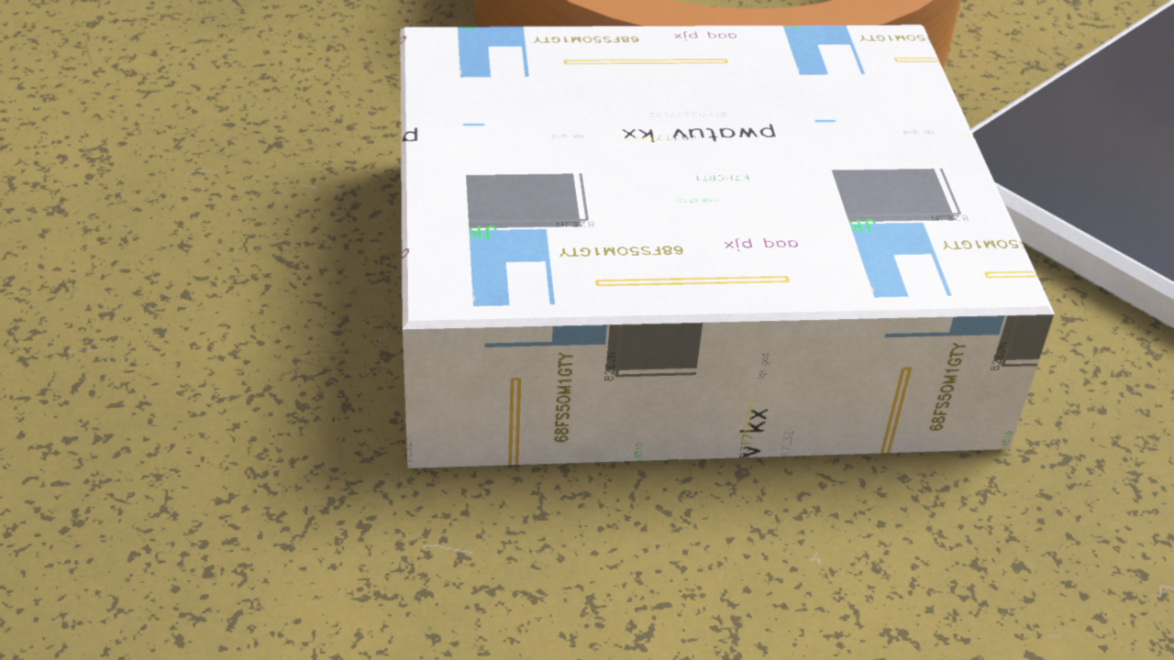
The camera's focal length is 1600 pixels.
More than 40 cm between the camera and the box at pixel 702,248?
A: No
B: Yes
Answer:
A: No
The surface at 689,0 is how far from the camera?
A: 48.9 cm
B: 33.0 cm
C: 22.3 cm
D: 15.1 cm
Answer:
B: 33.0 cm
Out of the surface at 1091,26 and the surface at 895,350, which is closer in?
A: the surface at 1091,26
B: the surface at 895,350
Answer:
B: the surface at 895,350
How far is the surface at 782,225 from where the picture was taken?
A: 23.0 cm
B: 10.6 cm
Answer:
A: 23.0 cm
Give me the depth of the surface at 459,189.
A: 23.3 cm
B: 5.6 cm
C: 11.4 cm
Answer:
A: 23.3 cm
